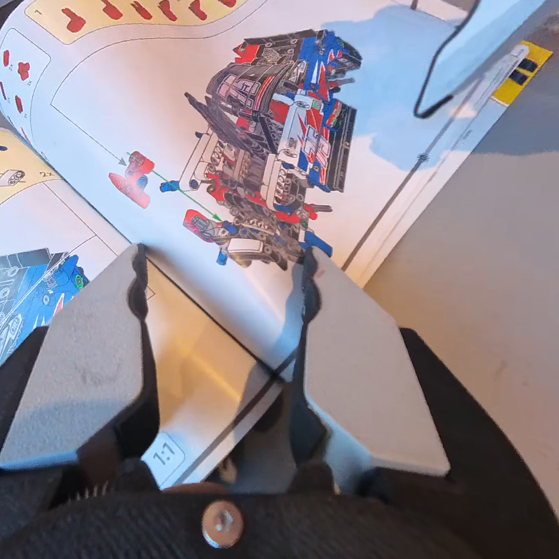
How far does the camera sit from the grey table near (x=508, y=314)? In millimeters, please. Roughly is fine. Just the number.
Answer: 181
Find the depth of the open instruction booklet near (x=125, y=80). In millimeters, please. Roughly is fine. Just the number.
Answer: 144
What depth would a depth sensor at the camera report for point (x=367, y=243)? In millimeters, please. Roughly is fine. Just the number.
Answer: 185
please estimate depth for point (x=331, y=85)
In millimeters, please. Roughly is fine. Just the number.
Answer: 216
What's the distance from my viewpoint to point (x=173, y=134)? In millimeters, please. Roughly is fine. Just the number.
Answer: 143
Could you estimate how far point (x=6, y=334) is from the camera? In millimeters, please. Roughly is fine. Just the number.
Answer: 119
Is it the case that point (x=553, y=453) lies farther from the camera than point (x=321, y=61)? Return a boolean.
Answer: False
